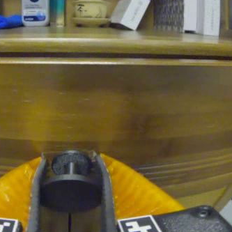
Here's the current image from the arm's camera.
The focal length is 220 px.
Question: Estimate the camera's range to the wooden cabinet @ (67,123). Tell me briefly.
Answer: Approximately 141 millimeters.

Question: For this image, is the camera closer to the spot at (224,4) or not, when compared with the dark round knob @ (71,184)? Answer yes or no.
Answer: No.

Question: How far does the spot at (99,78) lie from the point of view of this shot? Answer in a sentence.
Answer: Its depth is about 130 millimeters.

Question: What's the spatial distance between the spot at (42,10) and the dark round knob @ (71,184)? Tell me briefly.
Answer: Roughly 413 millimeters in a straight line.

